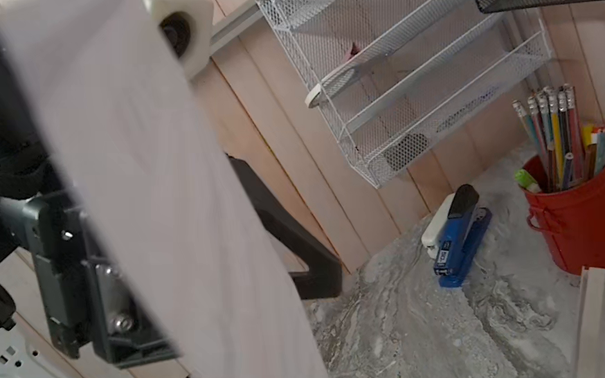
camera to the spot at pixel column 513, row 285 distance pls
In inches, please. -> 23.2 in.
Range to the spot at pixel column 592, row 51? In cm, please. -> 72.3 cm.
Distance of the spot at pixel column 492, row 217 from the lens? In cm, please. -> 71.7 cm.
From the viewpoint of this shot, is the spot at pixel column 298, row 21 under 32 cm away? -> No.
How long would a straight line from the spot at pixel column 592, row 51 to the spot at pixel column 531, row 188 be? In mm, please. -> 328 mm.
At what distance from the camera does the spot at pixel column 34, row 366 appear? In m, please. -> 0.462 m.
